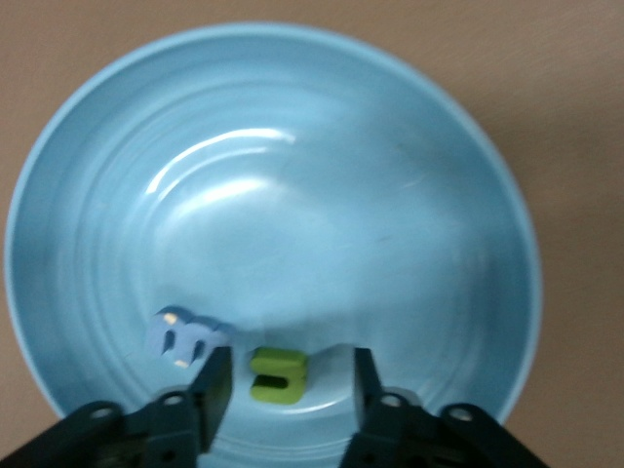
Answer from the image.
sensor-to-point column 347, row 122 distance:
5.5 inches
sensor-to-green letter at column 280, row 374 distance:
6.2 inches
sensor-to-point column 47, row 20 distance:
5.8 inches
